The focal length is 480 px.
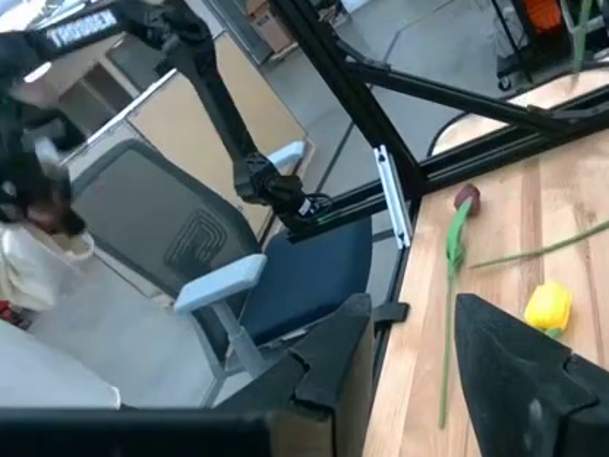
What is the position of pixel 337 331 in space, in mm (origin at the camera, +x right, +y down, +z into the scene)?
(6, 18, 82)

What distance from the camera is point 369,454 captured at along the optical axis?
45.4cm

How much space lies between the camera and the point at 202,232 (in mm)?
1585

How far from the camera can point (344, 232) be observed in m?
1.384

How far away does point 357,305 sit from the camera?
9.6 centimetres

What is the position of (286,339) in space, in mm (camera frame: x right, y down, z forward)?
(-46, 306, 1316)

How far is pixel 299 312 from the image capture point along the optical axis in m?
1.247

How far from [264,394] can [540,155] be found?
0.642m

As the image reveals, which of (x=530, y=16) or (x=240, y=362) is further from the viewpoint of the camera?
(x=530, y=16)

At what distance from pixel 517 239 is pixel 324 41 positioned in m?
0.347

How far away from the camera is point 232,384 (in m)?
2.244

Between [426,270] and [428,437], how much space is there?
224mm

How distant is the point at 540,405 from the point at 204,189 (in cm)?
166.8

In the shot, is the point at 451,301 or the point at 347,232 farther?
the point at 347,232

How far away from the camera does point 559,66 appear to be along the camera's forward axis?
229.8 centimetres

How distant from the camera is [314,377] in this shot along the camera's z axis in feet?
0.217

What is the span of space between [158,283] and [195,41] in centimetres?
79.7

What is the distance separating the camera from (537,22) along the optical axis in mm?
2335

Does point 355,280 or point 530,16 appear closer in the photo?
point 355,280

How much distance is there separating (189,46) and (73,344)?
4150 mm

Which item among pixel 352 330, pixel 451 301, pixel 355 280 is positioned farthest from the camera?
pixel 355 280

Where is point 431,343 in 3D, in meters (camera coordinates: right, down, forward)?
(0.139, 0.126, 0.500)

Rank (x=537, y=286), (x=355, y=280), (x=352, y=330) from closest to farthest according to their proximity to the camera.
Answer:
(x=352, y=330), (x=537, y=286), (x=355, y=280)
